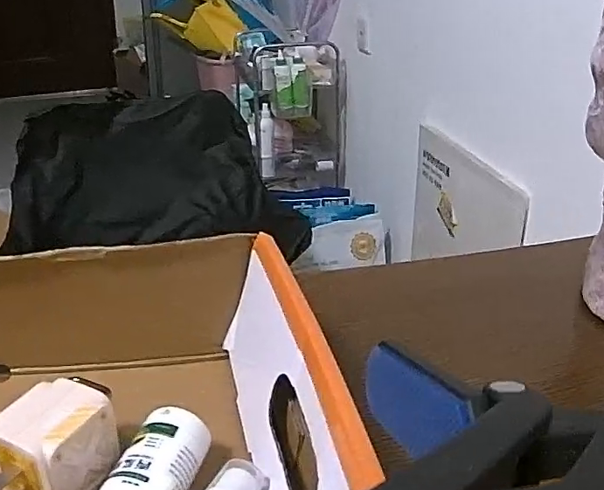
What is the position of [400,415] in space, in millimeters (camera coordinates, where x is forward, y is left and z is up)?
(127, -21, -34)

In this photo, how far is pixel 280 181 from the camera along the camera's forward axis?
6.293 feet

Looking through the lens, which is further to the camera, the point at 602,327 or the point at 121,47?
the point at 121,47

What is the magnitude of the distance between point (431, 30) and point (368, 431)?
111.6 centimetres

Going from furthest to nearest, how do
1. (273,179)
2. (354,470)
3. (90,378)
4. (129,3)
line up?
(129,3) → (273,179) → (90,378) → (354,470)

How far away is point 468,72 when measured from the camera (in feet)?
3.710

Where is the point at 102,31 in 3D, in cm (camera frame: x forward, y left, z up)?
(418.4, 134.9, 147.9)

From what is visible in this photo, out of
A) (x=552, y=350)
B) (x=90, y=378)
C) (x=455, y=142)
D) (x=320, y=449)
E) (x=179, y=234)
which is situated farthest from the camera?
(x=179, y=234)

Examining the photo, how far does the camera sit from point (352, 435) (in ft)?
0.613

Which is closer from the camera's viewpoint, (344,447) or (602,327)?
(344,447)

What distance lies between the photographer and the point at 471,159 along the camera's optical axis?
113.4cm

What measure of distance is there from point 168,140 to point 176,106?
76 millimetres

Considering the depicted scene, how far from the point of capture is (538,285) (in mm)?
415

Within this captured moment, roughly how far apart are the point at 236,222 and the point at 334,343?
94.6 centimetres

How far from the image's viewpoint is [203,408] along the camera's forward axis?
0.303m

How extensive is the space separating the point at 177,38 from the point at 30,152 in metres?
1.554

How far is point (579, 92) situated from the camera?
823 millimetres

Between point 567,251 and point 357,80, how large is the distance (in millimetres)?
1352

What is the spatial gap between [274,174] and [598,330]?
1.576m

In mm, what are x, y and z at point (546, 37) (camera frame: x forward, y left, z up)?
(875, -371, 290)

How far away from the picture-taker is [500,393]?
0.325 ft

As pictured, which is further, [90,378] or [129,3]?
[129,3]

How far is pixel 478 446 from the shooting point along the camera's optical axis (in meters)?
0.081
